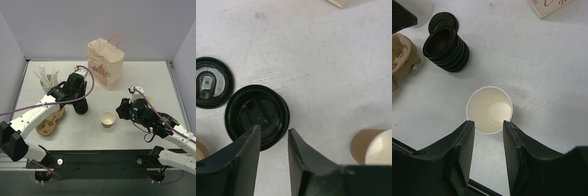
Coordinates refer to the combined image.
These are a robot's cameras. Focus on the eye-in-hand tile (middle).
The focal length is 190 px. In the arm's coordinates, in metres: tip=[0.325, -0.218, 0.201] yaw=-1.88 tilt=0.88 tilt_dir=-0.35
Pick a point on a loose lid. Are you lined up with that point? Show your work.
Loose lid: pixel (207, 82)
Where the gripper would land, going straight down: (273, 121)
Offset right in the picture: about -0.118 m
Offset up in the picture: about 0.063 m
Picture right, in the arm's axes = (cos(yaw), sin(yaw)) = (cos(-1.88), sin(-1.88)) = (-0.304, -0.953)
Picture up, in the arm's axes = (-sin(yaw), cos(yaw)) = (0.953, -0.304)
Move = offset right * picture right + offset up * picture up = -0.118 * (-0.304, -0.953) + 0.063 * (0.953, -0.304) = (0.096, 0.093) m
Goal = tip + move = (0.325, -0.218) + (0.096, 0.093) = (0.421, -0.125) m
Distance to move = sqrt(0.096^2 + 0.093^2) = 0.134 m
Lined up (within 0.02 m)? 0.134 >= 0.02, so no
